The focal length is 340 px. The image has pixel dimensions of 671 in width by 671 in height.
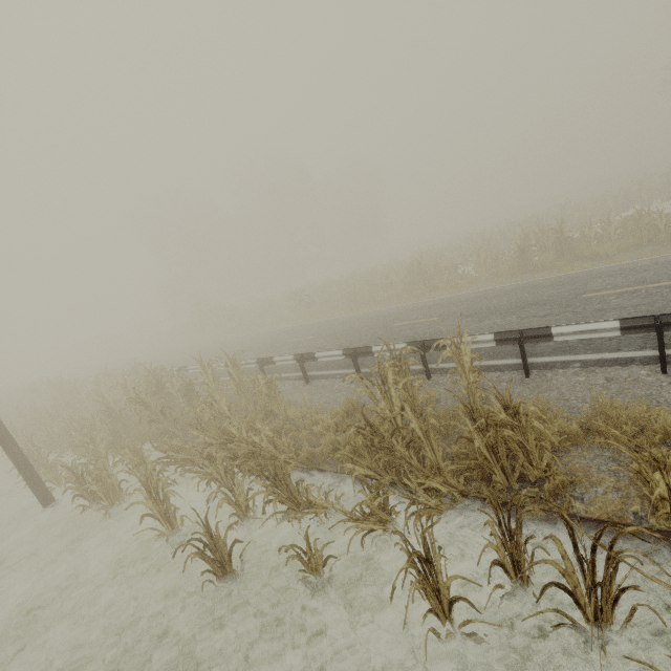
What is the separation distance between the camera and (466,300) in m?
12.9

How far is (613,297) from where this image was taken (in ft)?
27.5

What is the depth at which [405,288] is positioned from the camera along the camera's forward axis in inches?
743

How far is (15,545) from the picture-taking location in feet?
27.5

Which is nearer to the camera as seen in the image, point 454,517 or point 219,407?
point 454,517

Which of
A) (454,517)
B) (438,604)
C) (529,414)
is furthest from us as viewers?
(454,517)

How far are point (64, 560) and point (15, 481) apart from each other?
8.28 metres

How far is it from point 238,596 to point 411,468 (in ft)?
10.4

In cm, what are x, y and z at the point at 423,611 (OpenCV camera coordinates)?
(106, 334, 405)

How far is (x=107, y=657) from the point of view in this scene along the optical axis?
484cm

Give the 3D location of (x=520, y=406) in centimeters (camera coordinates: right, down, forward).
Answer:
(204, 78, 371)

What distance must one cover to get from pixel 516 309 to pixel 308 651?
930cm

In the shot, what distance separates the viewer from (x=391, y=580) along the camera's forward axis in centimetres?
455

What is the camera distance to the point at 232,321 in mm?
29688

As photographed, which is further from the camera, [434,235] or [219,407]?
[434,235]

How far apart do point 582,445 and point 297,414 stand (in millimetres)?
5182

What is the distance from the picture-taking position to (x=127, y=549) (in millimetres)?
6957

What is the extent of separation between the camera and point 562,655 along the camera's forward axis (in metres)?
3.28

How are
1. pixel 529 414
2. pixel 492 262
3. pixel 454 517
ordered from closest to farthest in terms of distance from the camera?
pixel 529 414 < pixel 454 517 < pixel 492 262

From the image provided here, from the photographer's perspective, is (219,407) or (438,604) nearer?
(438,604)

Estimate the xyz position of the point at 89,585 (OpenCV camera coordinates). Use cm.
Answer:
(-464, 472, 633)
